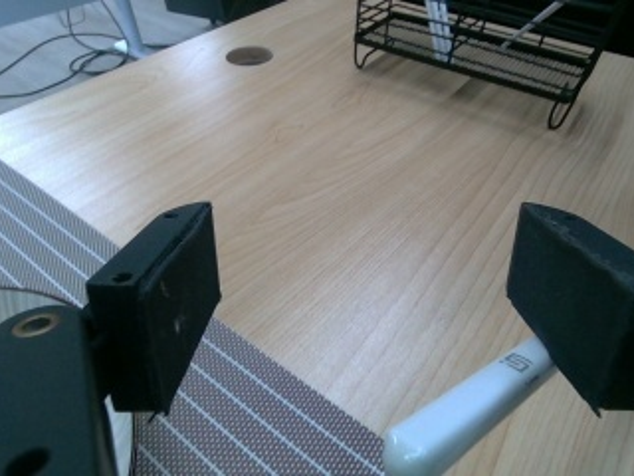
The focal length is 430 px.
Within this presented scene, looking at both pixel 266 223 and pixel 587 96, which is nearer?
pixel 266 223

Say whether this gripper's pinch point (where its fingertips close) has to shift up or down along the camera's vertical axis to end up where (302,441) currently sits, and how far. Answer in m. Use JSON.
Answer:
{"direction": "down", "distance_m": 0.084}

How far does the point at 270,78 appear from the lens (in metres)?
0.417

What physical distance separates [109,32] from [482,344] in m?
2.432

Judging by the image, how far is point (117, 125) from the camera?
35.9 centimetres

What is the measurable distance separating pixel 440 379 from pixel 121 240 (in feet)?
0.657

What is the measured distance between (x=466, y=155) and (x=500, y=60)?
176mm

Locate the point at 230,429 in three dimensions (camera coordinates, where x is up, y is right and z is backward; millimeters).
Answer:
(-82, -37, -185)

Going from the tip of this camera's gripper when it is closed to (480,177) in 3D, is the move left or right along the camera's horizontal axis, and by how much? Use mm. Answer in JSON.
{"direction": "right", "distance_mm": 104}

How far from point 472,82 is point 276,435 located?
0.365 m

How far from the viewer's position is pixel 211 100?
0.387 metres

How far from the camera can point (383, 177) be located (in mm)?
307

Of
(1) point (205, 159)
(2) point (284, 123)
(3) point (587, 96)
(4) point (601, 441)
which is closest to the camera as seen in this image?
(4) point (601, 441)

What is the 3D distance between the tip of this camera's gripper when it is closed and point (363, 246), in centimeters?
14.9

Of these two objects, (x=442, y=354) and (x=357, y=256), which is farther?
(x=357, y=256)

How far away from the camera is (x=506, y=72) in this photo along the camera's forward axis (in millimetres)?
414

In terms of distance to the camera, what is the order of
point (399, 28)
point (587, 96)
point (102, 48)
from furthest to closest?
point (102, 48) → point (399, 28) → point (587, 96)

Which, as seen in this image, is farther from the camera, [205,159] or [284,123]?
[284,123]

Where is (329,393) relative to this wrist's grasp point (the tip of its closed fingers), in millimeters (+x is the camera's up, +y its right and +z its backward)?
(-69, -9, -85)

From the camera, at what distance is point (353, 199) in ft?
0.952

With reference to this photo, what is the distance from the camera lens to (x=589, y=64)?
315 millimetres

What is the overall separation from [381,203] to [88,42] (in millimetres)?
2253

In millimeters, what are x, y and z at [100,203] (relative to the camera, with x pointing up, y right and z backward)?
(23, -144, -292)

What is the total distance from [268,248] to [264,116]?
0.156 meters

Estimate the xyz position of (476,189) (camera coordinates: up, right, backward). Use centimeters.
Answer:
(3.4, 11.2, -29.7)

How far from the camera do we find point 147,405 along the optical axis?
0.078m

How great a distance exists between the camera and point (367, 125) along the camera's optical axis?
35.5 cm
